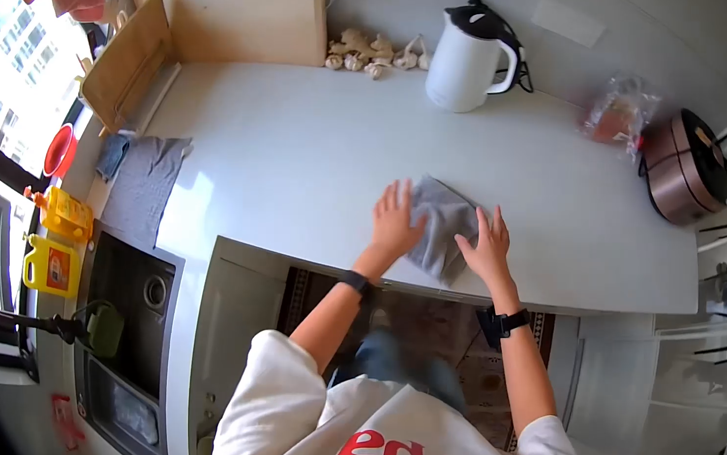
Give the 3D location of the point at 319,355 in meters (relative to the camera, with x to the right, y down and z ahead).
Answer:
(-0.062, 0.167, 0.371)

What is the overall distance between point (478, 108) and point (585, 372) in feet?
4.537

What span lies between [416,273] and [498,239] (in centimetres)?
17.4

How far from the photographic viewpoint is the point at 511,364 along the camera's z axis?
1.178 feet

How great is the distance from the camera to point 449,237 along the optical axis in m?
0.579

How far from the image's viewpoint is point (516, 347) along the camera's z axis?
36.0 centimetres

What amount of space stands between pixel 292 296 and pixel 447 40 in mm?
1183

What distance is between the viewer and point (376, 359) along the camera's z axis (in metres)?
0.613

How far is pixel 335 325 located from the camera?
1.274 ft

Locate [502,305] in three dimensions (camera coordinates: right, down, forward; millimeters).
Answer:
(197, 116, 397)

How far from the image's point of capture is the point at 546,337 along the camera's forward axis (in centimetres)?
120.5

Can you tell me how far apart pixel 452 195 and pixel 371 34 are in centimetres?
46.0

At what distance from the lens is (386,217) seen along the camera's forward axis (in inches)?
19.75

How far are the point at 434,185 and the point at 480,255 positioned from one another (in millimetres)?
204

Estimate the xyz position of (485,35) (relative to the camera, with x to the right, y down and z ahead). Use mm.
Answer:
(222, -371, 464)

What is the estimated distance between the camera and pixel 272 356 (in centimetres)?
30.6

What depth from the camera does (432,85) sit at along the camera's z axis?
664mm
